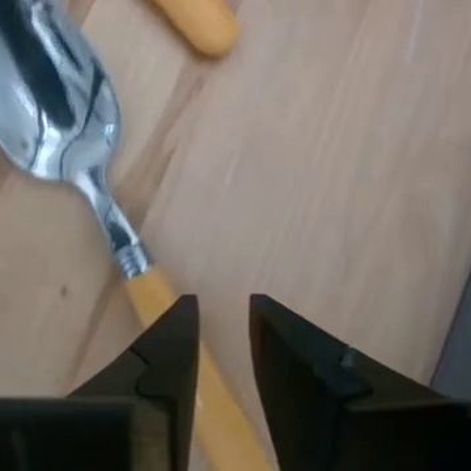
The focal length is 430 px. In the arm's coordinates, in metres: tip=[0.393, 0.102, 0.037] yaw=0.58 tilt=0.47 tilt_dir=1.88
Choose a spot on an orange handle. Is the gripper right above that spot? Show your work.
Orange handle: at (152, 297)
Spot straight below the gripper: (196, 300)
Gap right in the image ≈ -0.016 m
Gap up in the image ≈ 0.001 m
Image right, in the arm's axes = (cos(yaw), sin(yaw)) = (cos(0.58), sin(0.58)) = (0.836, 0.548)
Image up, in the arm's axes = (-sin(yaw), cos(yaw)) = (-0.548, 0.836)
Move = gap right * image right + gap up * image up = -0.016 * (0.836, 0.548) + 0.001 * (-0.548, 0.836) = (-0.014, -0.008) m
New position = tip + move = (0.393, 0.102) + (-0.014, -0.008) = (0.379, 0.094) m
Distance to move = sqrt((-0.014)^2 + (-0.008)^2) = 0.016 m
Lined up (within 0.02 m)? 0.016 < 0.02, so yes
